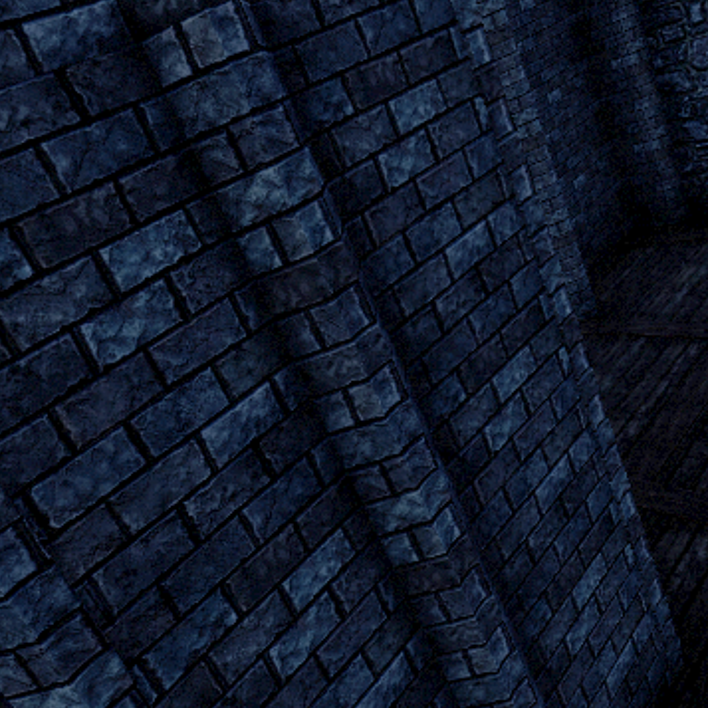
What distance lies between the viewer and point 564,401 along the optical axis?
12.6 feet

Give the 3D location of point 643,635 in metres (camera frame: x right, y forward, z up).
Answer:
(1.90, 4.55, -1.85)

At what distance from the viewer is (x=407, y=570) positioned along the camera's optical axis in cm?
301

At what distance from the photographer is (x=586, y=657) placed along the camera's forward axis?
4114mm

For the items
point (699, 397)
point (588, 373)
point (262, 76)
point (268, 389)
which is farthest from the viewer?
point (699, 397)

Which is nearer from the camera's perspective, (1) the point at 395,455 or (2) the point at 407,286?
(1) the point at 395,455

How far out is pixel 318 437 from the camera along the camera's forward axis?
2.69 m

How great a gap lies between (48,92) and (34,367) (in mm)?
882

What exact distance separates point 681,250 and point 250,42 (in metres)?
10.2

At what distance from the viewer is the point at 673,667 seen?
4.82 meters

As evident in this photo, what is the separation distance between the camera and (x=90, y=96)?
6.51 feet

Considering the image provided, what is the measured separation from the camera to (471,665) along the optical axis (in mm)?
3241

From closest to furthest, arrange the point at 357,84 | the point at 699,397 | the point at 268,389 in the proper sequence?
1. the point at 268,389
2. the point at 357,84
3. the point at 699,397

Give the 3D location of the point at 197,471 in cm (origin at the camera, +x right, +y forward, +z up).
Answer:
(-59, 235, -42)

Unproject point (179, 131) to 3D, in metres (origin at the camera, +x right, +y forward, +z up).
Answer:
(-0.63, 2.19, 0.81)

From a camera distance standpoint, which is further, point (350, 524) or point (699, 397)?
point (699, 397)

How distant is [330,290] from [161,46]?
3.47 ft

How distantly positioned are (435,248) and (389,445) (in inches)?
38.7

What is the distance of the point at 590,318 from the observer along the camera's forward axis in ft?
32.2

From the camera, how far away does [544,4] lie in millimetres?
10028

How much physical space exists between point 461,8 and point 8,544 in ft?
9.91

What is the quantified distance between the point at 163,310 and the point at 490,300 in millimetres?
1799

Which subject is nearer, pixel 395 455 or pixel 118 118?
pixel 118 118
